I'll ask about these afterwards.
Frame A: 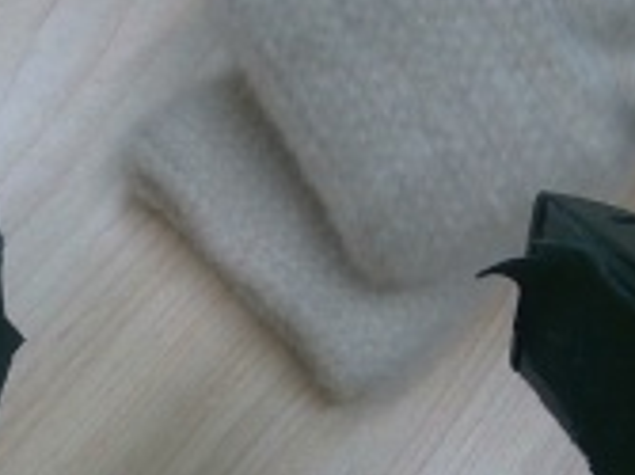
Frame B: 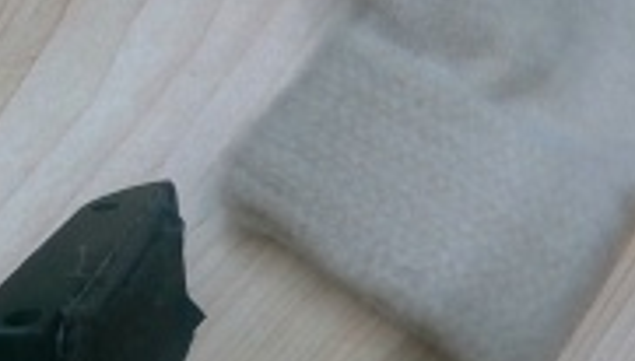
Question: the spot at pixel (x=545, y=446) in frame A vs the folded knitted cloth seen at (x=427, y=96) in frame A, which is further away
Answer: the spot at pixel (x=545, y=446) in frame A

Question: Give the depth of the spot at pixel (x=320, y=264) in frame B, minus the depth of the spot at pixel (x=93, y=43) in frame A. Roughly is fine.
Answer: -30mm

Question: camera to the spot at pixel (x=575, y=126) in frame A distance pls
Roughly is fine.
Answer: roughly 160mm

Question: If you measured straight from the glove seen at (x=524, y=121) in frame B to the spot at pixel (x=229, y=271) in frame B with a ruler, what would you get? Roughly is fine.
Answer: roughly 79mm

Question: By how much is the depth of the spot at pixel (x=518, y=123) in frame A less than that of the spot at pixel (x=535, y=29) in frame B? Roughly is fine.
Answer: 31mm

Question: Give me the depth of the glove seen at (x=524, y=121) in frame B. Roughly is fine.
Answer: roughly 183mm

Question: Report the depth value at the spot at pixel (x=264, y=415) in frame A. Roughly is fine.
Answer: roughly 171mm

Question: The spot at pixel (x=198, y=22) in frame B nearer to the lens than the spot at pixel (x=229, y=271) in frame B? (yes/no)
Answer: no

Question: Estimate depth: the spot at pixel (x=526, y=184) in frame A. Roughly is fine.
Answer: roughly 163mm

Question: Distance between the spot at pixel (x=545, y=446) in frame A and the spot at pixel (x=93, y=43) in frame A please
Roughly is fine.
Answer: roughly 139mm

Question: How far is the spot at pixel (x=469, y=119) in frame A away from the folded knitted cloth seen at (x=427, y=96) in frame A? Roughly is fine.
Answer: roughly 9mm

